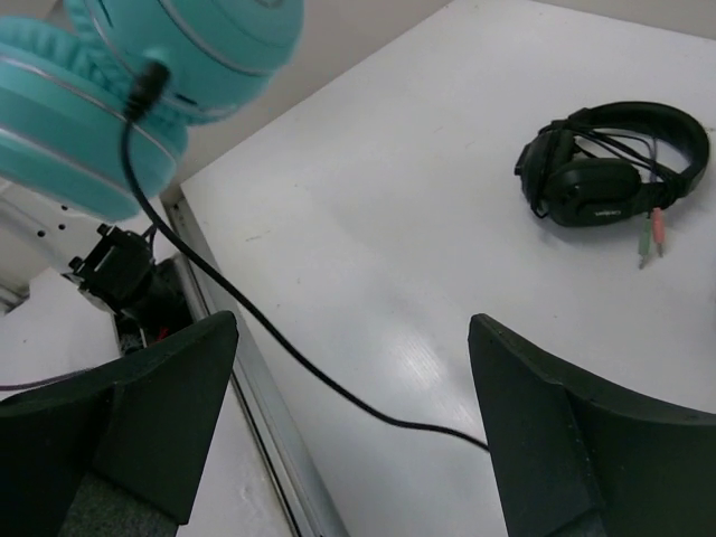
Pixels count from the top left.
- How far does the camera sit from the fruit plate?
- This image doesn't seem to have a fruit plate in it.
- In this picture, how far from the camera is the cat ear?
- This photo doesn't show any cat ear.
